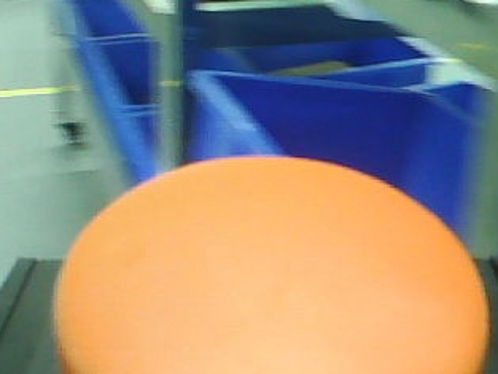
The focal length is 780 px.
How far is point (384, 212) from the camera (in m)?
0.098
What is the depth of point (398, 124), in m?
1.047
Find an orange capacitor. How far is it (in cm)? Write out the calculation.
Position in the image: (269, 306)
Endpoints: (56, 334), (489, 334)
Apparent size = 489 - 56 = 433 px
Physical size: about 4.6 cm
Depth = focal length * physical size / apparent size = 780 * 4.6 / 433 = 8.3 cm
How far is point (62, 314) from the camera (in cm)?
8.4
